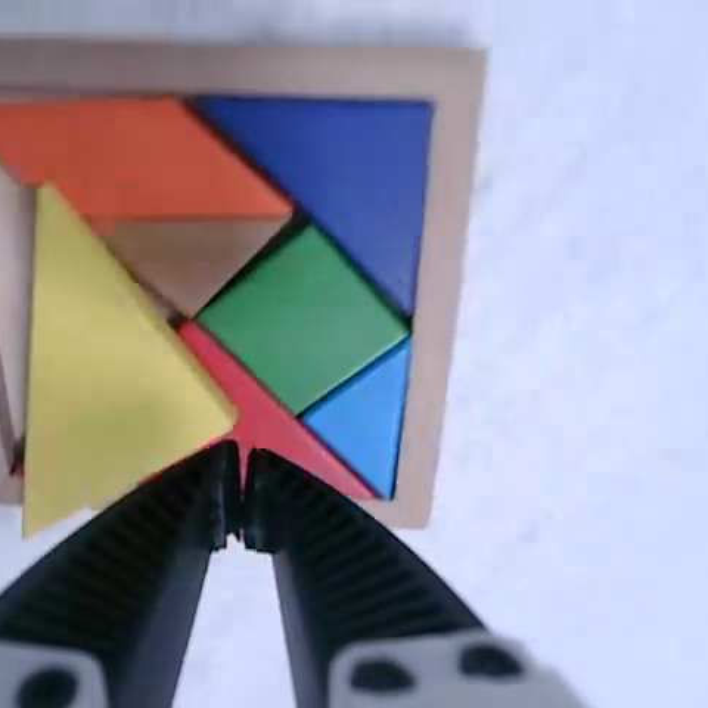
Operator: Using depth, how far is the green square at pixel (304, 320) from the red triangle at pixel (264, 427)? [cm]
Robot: My estimate is 3.1 centimeters.
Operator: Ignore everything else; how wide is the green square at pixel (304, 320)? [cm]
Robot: Maybe 3.5 centimeters.
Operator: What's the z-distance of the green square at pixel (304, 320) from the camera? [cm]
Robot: I'd say 15.6 centimeters.
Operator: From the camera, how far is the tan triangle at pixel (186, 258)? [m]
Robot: About 0.152 meters.
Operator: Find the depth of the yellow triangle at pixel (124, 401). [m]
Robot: The depth is 0.164 meters.
